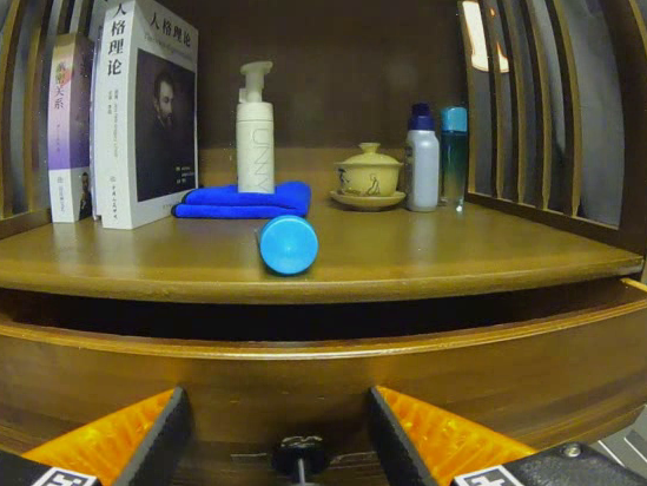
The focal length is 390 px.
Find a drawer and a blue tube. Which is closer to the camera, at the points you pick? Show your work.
Drawer: at (78, 367), depth: about 14.0 cm
Blue tube: at (286, 245), depth: about 21.5 cm
Compare the depths: 14.0 < 21.5
Closer: drawer
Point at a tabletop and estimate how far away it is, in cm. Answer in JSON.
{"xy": [456, 256], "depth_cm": 25.0}
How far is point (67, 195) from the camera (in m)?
0.378
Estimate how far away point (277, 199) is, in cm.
40.1
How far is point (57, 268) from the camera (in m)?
0.228
